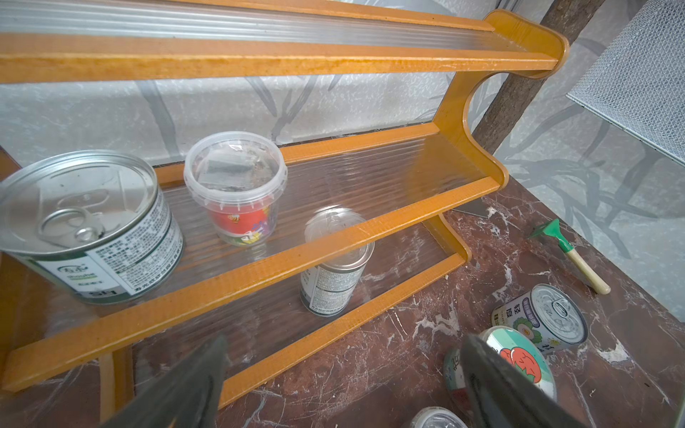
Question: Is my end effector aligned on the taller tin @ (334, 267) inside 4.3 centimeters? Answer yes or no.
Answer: No

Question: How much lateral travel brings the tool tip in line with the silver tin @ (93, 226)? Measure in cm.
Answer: Close to 13 centimeters to the left.

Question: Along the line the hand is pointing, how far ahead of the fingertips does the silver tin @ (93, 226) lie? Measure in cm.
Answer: 5 centimeters forward.

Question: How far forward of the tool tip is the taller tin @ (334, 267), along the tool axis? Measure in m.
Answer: Something like 0.12 meters.

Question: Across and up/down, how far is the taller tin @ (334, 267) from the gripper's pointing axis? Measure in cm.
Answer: Move the gripper 1 centimeter to the left and 6 centimeters down.

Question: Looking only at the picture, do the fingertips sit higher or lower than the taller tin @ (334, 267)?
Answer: In the picture, the fingertips appear lower than the taller tin @ (334, 267).

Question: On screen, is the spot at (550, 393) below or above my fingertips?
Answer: In the picture, the spot at (550, 393) is below the fingertips.

